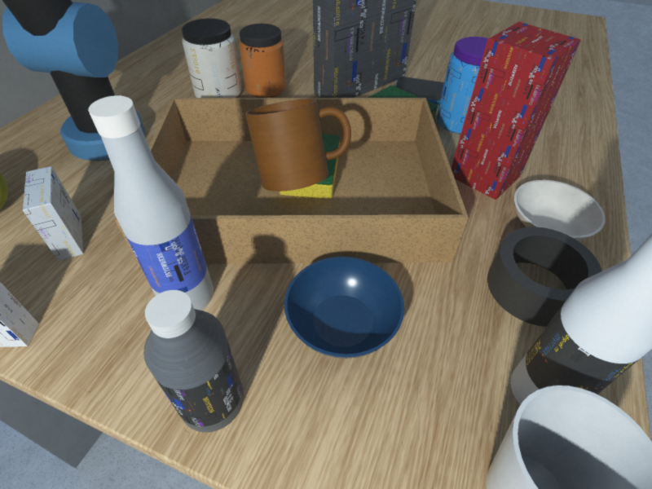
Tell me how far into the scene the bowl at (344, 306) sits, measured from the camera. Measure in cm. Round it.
46 cm.

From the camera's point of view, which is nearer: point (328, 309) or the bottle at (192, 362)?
Looks like the bottle at (192, 362).

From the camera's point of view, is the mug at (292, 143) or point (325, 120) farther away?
That would be point (325, 120).

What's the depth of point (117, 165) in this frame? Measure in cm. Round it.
32 cm or so.

